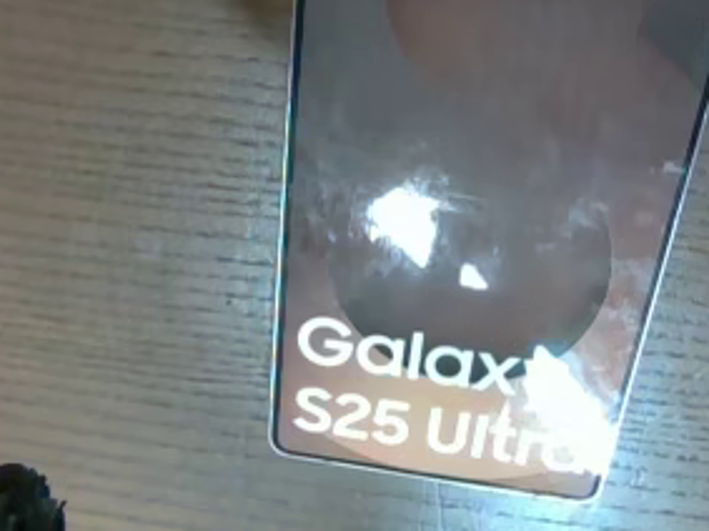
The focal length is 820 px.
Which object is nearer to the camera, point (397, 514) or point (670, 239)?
point (670, 239)

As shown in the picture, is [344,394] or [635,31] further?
[344,394]

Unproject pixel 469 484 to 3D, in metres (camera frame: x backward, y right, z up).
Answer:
(-0.187, 0.027, -0.050)

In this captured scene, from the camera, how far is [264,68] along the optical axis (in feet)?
0.522

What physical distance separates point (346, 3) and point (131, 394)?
109 mm

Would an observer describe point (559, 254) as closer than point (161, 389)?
Yes

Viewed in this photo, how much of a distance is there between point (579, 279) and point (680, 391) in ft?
0.145

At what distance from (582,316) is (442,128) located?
0.048 meters

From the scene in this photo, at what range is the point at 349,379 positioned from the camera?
0.179 m

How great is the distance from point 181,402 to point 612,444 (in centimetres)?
10.0

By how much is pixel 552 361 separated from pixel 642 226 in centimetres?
3.5

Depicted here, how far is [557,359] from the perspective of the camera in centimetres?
16.8

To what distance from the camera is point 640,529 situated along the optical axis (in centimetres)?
19.9

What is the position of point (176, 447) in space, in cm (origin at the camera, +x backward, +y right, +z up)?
(-20.7, -4.2, -4.4)

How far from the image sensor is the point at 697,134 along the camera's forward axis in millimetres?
142

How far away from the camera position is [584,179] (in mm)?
150

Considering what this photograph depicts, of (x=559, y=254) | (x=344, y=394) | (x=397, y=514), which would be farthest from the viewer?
(x=397, y=514)

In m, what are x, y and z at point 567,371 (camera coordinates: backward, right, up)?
(-0.169, 0.045, -0.022)

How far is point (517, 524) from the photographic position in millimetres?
203

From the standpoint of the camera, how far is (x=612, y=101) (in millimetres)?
143

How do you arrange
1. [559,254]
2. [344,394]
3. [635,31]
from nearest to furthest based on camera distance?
[635,31] < [559,254] < [344,394]

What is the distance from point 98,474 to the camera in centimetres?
21.5

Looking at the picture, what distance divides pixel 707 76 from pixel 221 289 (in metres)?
0.110
